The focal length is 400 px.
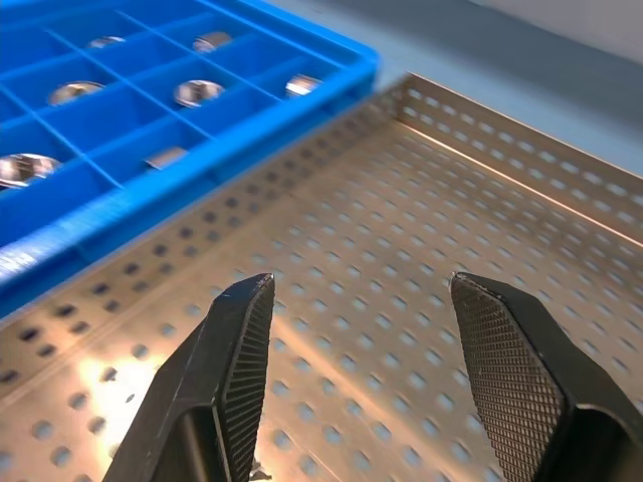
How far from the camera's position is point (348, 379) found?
0.680ft

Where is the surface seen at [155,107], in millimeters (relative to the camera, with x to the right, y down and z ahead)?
(-119, -98, 289)

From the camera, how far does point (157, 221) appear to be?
238 mm

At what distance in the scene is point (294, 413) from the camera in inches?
7.59

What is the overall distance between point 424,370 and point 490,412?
0.463ft

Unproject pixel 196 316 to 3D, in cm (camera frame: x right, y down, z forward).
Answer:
(-6.7, 4.2, 22.1)

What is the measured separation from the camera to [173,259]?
9.32 inches

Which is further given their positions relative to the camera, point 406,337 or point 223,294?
point 406,337

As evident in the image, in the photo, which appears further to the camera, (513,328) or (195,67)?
(195,67)

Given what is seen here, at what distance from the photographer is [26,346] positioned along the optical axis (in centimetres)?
19.6

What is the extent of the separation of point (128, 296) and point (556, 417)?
0.214m

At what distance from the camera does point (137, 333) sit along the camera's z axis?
207 mm

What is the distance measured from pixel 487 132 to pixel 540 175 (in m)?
0.052

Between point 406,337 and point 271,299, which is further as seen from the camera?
point 406,337

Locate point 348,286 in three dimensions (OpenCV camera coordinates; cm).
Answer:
(1.9, 2.8, 24.5)

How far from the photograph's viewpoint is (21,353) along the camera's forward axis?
194 millimetres

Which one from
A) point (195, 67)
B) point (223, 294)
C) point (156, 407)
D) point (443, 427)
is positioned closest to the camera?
point (156, 407)

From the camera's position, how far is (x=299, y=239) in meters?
0.262

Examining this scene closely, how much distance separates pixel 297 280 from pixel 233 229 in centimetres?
5.9

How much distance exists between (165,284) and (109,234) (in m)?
0.041

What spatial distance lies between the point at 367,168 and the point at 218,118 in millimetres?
121

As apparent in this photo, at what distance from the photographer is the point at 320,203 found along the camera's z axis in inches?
11.23

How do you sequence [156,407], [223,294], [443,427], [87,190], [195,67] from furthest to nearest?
[195,67] → [87,190] → [443,427] → [223,294] → [156,407]
